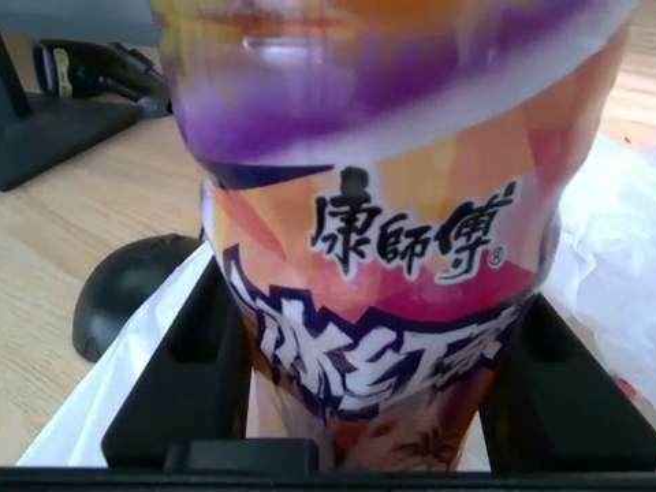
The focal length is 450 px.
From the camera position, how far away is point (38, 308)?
0.244 metres

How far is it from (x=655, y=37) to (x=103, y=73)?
0.521 meters

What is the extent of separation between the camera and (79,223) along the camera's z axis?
314 mm

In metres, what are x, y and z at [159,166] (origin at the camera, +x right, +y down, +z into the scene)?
(-0.146, -0.069, 0.389)

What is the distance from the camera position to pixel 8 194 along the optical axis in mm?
344

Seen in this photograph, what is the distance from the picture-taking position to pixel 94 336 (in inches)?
8.28

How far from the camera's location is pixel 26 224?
1.020 feet

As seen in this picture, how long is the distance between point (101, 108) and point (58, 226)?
0.209 metres

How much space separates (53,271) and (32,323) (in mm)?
45

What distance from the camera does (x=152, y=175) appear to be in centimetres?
37.4

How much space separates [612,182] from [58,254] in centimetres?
31.9

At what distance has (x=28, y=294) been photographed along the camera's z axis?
25.3cm

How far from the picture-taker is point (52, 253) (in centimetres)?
28.5

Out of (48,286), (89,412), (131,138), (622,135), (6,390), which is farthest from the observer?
(131,138)

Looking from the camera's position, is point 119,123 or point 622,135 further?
point 119,123

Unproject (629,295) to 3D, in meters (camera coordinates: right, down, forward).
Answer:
(0.140, 0.023, 0.208)

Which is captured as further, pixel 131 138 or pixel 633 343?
pixel 131 138

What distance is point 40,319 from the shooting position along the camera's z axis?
0.237 metres

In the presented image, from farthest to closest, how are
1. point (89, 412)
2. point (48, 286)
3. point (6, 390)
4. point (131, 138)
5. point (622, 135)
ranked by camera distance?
1. point (131, 138)
2. point (622, 135)
3. point (48, 286)
4. point (6, 390)
5. point (89, 412)

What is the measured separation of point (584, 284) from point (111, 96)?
51.1cm

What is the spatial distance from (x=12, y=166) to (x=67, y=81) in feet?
0.639

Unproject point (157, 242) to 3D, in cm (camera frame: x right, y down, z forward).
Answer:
(-9.3, -0.2, 24.4)

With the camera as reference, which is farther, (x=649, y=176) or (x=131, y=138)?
(x=131, y=138)
